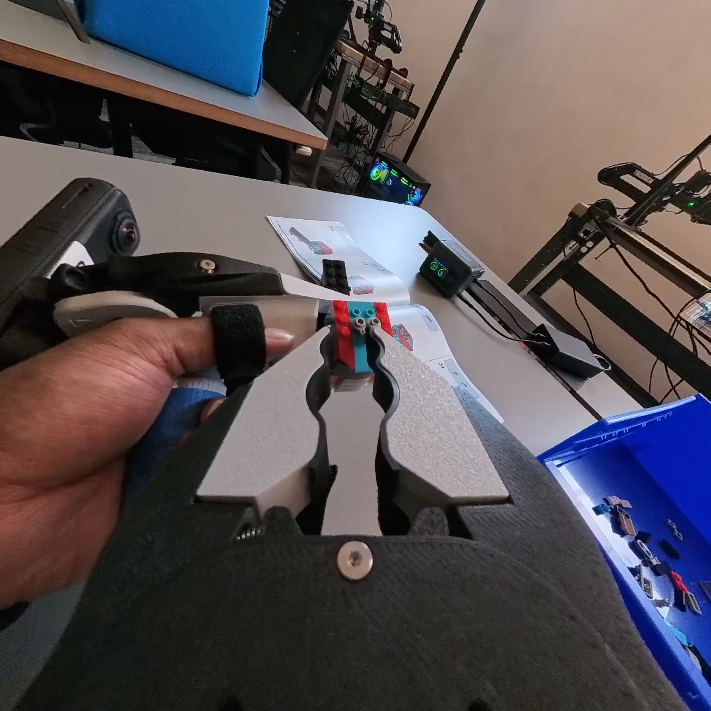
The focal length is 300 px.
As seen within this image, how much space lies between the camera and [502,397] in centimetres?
36.9

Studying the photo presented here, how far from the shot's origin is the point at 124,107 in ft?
2.276

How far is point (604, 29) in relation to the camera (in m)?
1.838

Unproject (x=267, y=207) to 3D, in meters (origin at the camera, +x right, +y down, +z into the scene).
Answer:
(-0.127, -0.213, 0.429)

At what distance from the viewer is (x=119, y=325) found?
105 mm

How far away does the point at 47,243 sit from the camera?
0.461 ft

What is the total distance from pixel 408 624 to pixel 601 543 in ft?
0.821

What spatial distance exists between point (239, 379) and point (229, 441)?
5.5cm

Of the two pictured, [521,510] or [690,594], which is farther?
[690,594]

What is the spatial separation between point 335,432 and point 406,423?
168 mm

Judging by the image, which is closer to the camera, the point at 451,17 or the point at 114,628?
the point at 114,628

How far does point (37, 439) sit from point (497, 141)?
3.144 metres

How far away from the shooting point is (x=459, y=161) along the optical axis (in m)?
2.641

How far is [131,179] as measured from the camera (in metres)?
0.341

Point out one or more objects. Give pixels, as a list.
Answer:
- blue bin (634, 430)

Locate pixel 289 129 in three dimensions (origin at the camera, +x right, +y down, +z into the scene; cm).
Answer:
(-19.4, -66.8, 88.1)

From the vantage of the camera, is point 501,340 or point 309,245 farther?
point 501,340

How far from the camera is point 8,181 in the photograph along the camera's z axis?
0.266 meters
